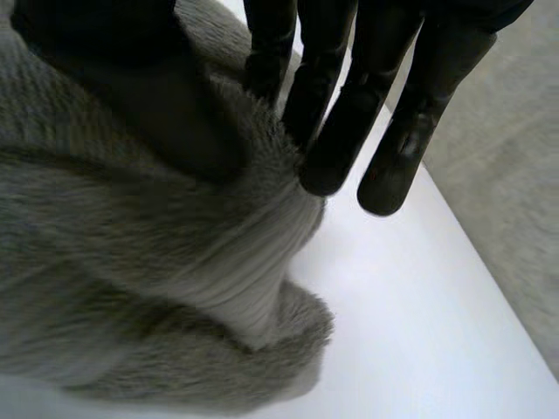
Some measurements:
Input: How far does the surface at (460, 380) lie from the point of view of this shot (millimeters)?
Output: 313 millimetres
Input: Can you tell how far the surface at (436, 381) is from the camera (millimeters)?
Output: 293 millimetres
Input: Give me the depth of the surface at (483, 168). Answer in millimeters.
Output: 511 millimetres
